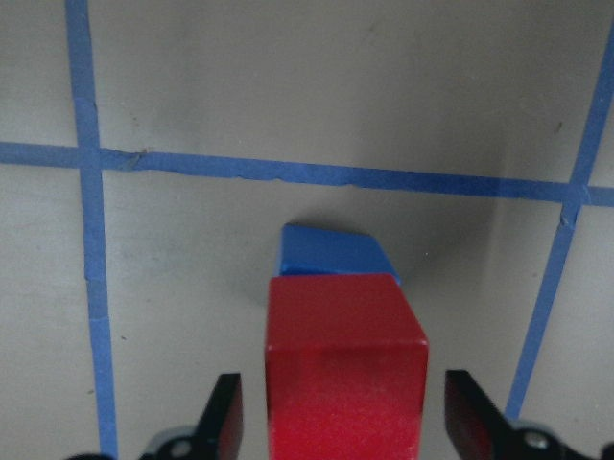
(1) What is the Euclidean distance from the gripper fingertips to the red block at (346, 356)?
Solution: Close to 43 millimeters.
